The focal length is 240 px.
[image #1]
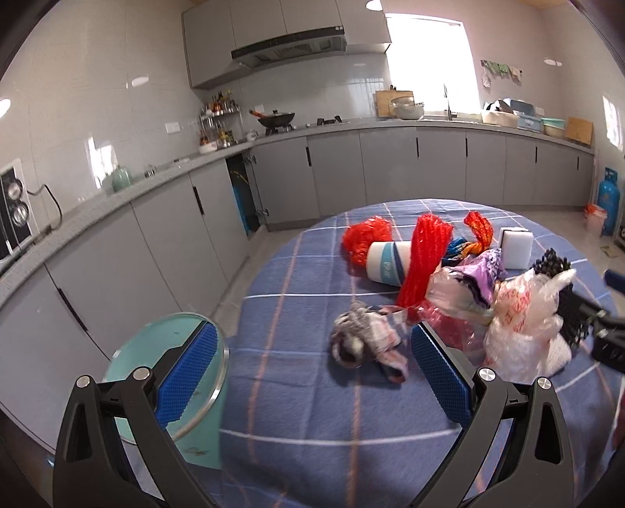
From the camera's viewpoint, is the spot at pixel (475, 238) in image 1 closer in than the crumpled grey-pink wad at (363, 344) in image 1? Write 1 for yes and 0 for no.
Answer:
0
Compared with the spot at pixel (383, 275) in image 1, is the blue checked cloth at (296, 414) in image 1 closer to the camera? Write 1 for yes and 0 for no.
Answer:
1
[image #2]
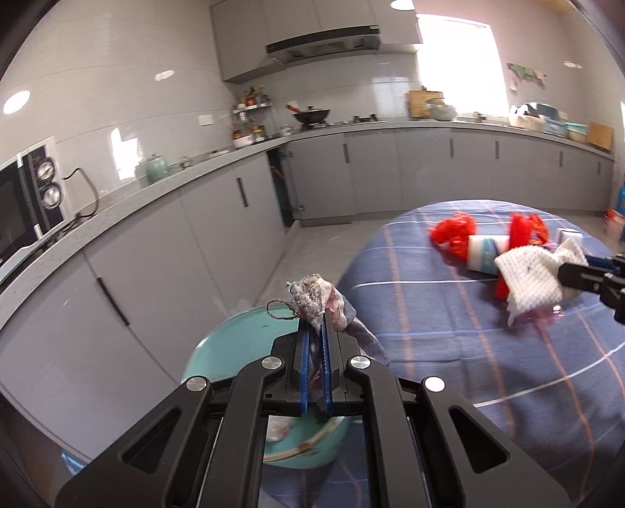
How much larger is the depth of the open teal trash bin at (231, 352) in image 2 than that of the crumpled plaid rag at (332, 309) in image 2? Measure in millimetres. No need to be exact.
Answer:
About 217 millimetres
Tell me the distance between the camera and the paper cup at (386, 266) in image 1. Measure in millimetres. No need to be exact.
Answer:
About 285 millimetres
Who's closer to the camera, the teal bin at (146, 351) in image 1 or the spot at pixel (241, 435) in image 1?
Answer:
The spot at pixel (241, 435) in image 1
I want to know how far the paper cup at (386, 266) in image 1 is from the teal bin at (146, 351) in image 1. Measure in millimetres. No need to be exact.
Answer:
About 398 millimetres
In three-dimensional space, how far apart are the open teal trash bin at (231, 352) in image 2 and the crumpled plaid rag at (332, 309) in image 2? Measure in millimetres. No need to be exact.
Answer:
About 283 millimetres
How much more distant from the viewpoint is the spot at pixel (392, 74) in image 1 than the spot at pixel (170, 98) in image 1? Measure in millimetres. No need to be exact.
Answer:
About 305 millimetres
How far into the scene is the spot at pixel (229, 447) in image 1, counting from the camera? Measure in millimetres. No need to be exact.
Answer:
About 159 millimetres
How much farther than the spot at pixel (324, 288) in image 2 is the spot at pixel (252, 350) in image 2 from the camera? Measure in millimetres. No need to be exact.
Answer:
About 236 millimetres
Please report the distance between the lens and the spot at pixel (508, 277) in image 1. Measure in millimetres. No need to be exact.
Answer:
About 261 millimetres
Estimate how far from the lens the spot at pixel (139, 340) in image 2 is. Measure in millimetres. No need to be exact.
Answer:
About 510 millimetres
